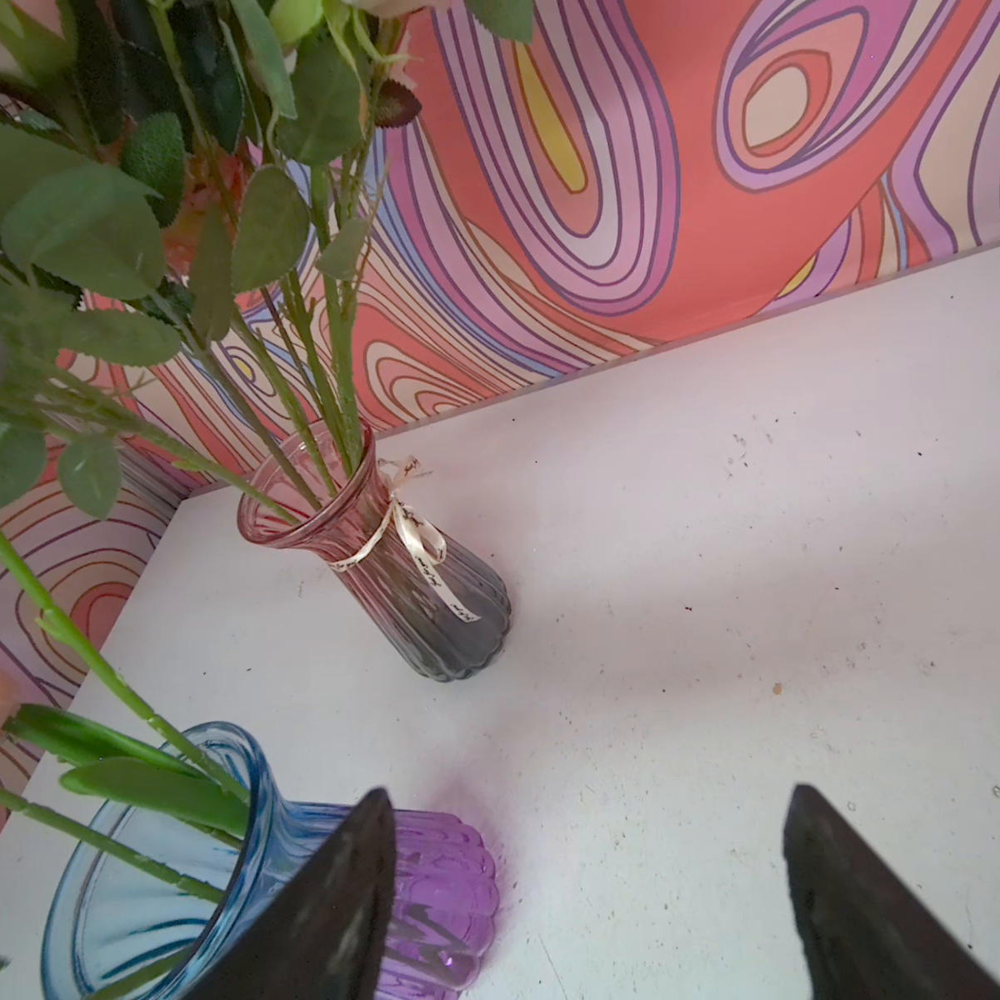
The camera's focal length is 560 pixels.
Prompt: The vase at (126, 928) sideways from the fingers: how far? Reply in plain English.
Response: 188 millimeters left, approximately.

Prompt: How far in front of the end effector tip, along its axis, is the cream ribbon? Reply in plain English.
Response: Something like 280 millimeters.

Prompt: sideways move needed to align with the tall stem at (192, 883)? Reply in plain English.
Response: It's 168 millimeters left.

Prompt: Camera view: the cream ribbon left or right of the gripper? Reply in plain English.
Response: For the cream ribbon, it's left.

Prompt: Ignoring left-right and up-down, how far ahead of the fingers along the tool axis is the tall stem at (192, 883)? Reply in plain English.
Response: Around 88 millimeters forward.

